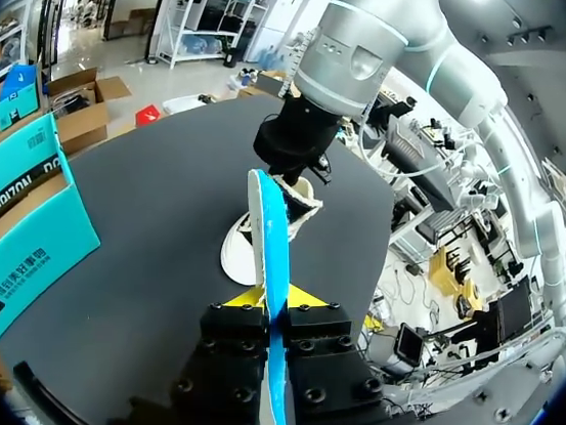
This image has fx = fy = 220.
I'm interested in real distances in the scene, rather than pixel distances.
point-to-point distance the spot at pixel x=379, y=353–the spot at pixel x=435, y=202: 1056 millimeters
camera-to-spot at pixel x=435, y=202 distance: 1250 millimeters
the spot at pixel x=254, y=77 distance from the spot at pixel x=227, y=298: 1985 millimeters
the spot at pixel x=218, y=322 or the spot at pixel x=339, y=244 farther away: The spot at pixel x=339, y=244
